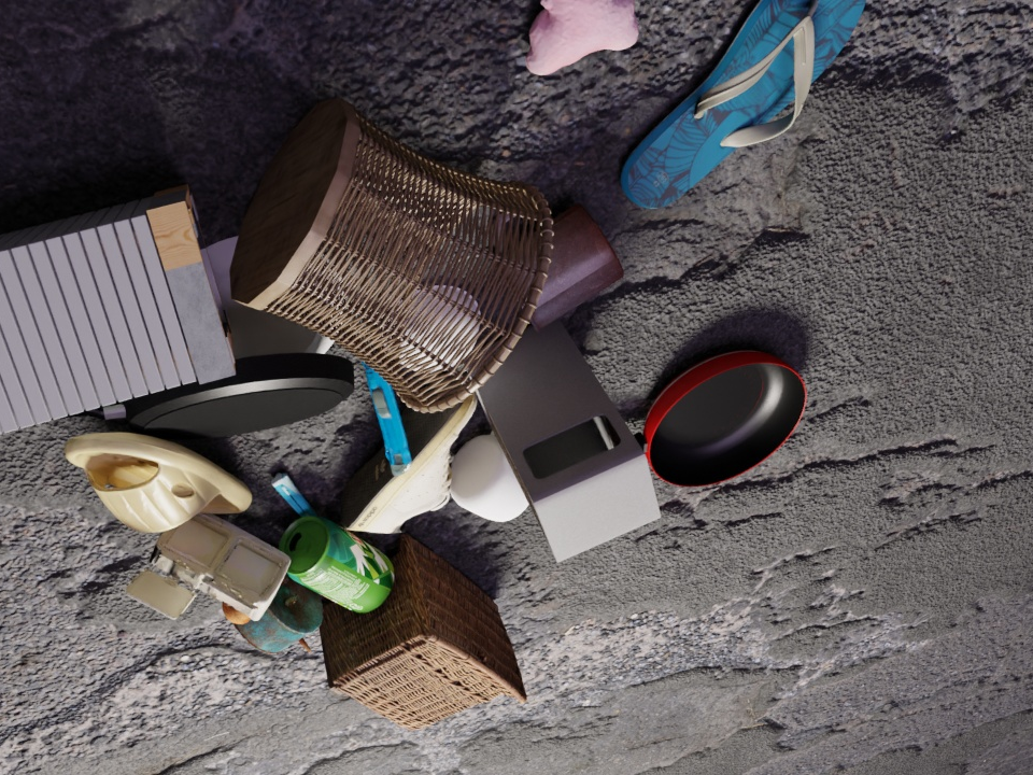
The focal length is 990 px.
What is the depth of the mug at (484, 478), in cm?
118.1
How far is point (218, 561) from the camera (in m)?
1.04
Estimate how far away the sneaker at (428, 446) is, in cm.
114.0
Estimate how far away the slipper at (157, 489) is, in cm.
102.1
